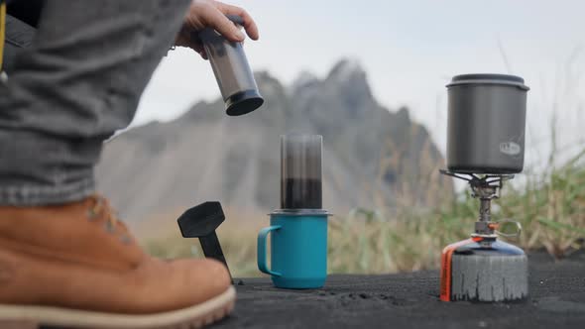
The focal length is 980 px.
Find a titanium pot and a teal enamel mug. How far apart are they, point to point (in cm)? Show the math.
Titanium pot: pixel (486, 124), depth ≈ 127.7 cm
Teal enamel mug: pixel (295, 249), depth ≈ 139.3 cm
Offset across the image ≈ 30.1 cm
Depth offset = 139.3 − 127.7 = 11.6 cm
Distance = √(offset across the image² + depth offset²) = √(30.1² + 11.6²) = 32.3 cm
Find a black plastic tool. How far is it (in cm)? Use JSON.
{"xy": [204, 228], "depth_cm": 141.3}
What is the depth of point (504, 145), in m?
1.276
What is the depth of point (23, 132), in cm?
103.8
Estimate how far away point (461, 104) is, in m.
1.297
